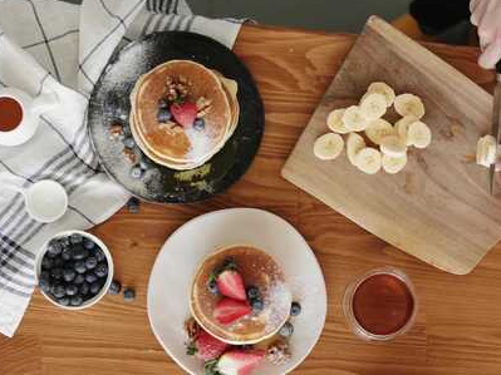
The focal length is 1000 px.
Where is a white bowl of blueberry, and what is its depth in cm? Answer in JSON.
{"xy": [74, 270], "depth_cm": 127.8}
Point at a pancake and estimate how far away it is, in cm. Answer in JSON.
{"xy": [172, 133], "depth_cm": 131.5}
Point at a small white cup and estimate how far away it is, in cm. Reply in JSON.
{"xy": [45, 201], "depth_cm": 131.8}
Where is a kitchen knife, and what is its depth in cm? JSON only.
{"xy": [496, 118], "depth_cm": 133.4}
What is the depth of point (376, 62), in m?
1.36
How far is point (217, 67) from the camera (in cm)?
133.7
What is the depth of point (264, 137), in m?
1.35
